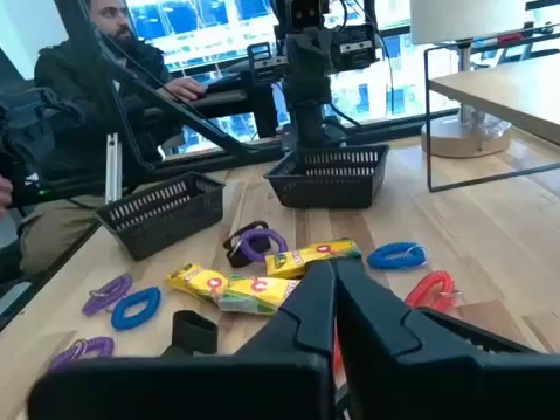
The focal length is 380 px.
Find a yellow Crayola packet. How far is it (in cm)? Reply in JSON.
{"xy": [287, 263], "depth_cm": 38.4}
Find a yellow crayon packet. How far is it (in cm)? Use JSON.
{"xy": [255, 296], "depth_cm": 33.5}
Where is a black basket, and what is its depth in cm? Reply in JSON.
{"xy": [320, 178], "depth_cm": 48.7}
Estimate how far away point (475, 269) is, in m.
0.352
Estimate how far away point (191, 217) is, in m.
0.501
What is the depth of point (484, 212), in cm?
43.9
